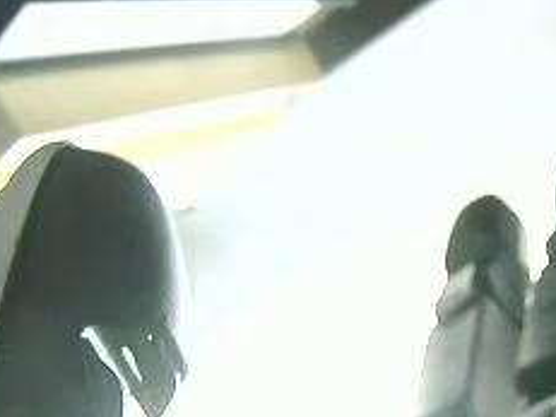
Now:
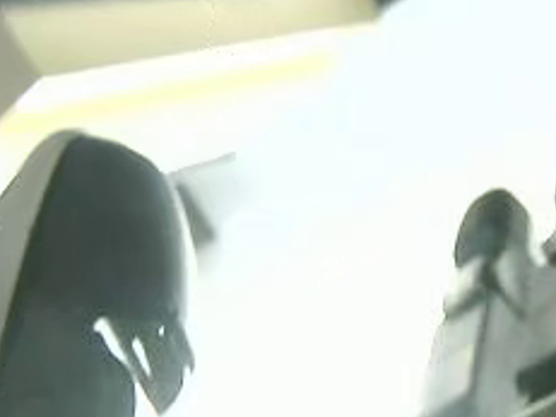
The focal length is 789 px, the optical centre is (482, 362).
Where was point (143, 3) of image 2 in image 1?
[111, 71]
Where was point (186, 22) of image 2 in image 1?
[150, 86]
